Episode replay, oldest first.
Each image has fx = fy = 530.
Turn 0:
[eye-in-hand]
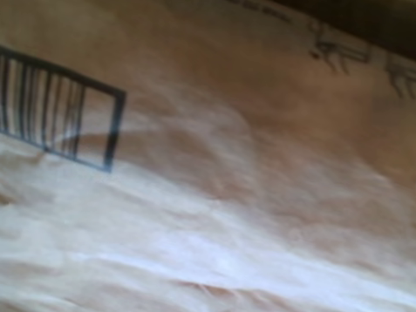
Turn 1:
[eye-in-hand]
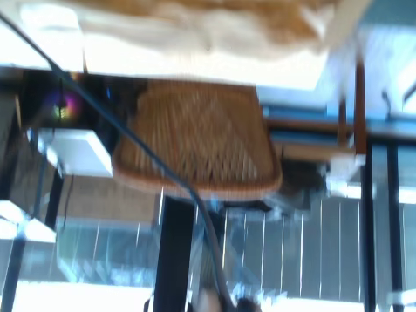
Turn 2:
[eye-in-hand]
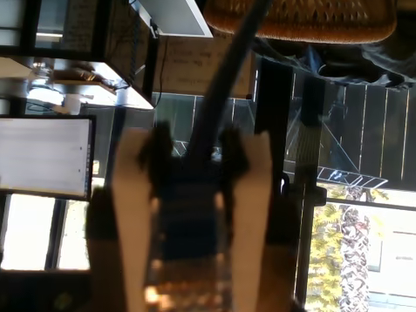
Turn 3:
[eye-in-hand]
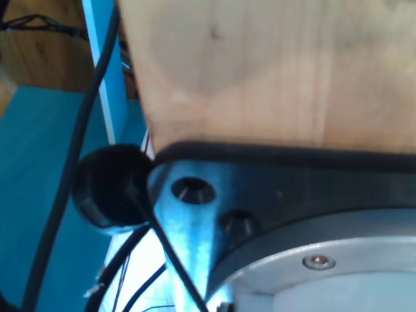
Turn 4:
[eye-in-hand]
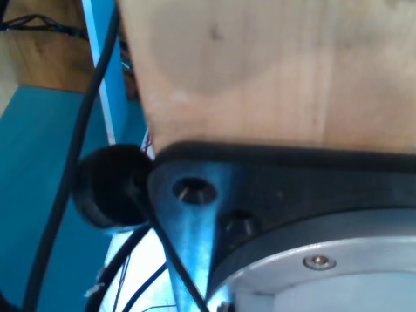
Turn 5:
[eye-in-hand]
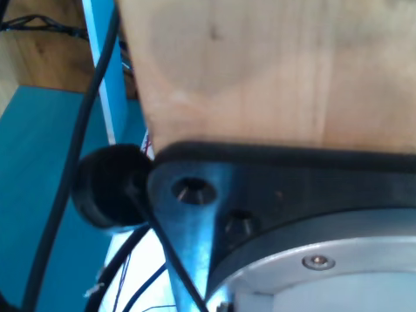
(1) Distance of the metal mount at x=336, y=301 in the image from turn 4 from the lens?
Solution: 132 mm
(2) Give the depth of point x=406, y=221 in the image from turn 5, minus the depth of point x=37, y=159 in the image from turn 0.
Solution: -79 mm
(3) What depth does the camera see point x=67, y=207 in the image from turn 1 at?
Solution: 2434 mm
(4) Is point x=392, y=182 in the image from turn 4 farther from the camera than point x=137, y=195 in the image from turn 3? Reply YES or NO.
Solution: NO
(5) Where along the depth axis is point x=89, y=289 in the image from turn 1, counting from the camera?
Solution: 2915 mm
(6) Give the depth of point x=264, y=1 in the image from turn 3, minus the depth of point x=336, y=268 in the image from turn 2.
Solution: -3114 mm
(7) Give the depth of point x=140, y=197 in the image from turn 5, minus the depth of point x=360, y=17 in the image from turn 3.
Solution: 48 mm
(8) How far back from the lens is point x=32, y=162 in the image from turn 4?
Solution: 1121 mm
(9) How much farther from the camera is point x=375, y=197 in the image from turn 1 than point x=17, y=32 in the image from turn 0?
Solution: 2578 mm
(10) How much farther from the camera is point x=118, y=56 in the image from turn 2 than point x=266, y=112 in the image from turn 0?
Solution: 1646 mm
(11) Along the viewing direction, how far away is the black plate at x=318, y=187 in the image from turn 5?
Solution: 134 mm
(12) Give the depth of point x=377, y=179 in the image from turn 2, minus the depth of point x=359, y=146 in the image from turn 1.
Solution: 1093 mm
